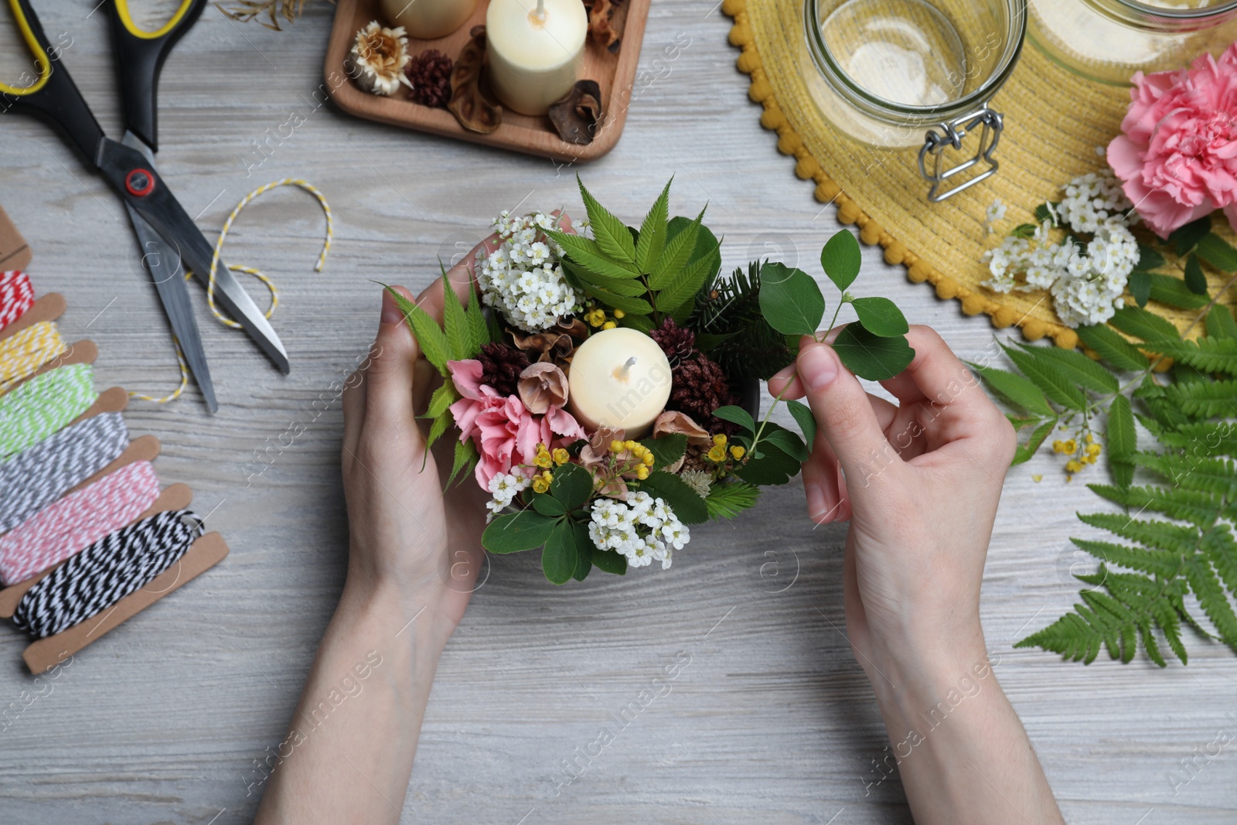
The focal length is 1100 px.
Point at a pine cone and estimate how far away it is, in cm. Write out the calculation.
Pixel: (702, 392)
Opposite edges: (682, 361), (729, 434)
Size in the image = √((729 - 682)² + (434 - 361)²) = 87 px
Real size ≈ 4.0 cm
Depth = focal length × real size / size in the image = 1100 × 4.0 / 87 = 50.6 cm
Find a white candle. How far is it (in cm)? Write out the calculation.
Pixel: (618, 381)
Opposite edges: (591, 429), (646, 335)
Size in the image = √((646 - 591)² + (429 - 335)²) = 109 px
Real size ≈ 4.8 cm
Depth = focal length × real size / size in the image = 1100 × 4.8 / 109 = 48.4 cm
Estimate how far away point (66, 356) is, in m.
0.66
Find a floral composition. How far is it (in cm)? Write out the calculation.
Pixel: (641, 410)
Opposite edges: (430, 432), (897, 309)
Size in the image = √((897 - 430)² + (432 - 309)²) = 483 px
Real size ≈ 22.2 cm
Depth = focal length × real size / size in the image = 1100 × 22.2 / 483 = 50.6 cm
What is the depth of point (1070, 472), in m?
0.65
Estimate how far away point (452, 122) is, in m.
0.65
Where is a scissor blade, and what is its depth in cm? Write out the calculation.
Pixel: (189, 243)
Opposite edges: (104, 140), (287, 370)
Size in the image = √((287 - 104)² + (370 - 140)²) = 294 px
Real size ≈ 17.2 cm
Depth = focal length × real size / size in the image = 1100 × 17.2 / 294 = 64.4 cm
